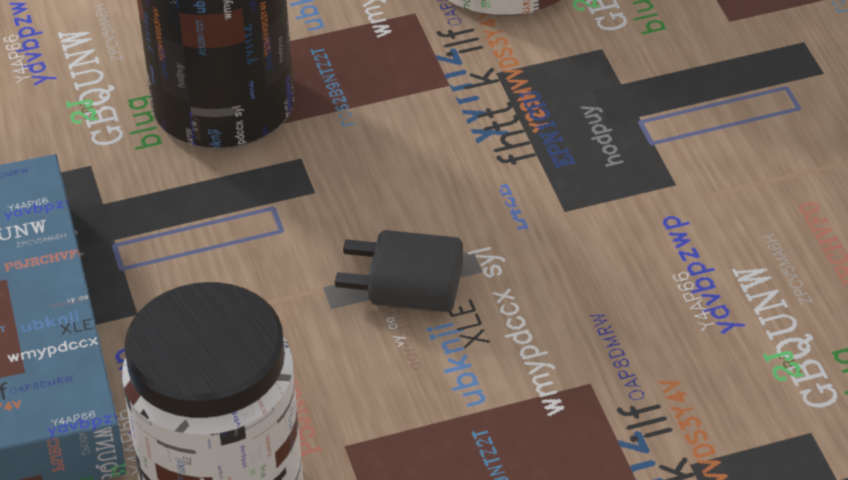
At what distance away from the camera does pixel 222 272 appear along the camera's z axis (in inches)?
47.69

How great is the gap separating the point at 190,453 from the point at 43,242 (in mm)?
185

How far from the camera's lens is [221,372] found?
40.30 inches

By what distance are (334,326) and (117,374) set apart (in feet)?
0.345

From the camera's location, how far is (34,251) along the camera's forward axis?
3.851 feet

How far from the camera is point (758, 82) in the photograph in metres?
1.297

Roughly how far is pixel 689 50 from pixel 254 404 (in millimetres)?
391

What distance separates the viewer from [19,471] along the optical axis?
1.105 meters

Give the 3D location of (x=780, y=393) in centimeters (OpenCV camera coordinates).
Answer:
(16.5, 7.1, 115.0)

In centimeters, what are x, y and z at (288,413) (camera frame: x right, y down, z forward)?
(-5.7, 7.3, 105.4)

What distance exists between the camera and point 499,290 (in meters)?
1.199

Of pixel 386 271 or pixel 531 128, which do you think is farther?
pixel 531 128

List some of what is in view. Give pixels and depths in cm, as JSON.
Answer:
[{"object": "jar", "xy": [211, 387], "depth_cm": 101.8}]

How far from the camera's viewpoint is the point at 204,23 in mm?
1204

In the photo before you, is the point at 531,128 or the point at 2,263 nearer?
the point at 2,263

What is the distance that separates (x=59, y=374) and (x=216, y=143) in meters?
0.189

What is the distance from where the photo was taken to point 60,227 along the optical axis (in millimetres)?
1184

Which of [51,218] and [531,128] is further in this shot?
[531,128]
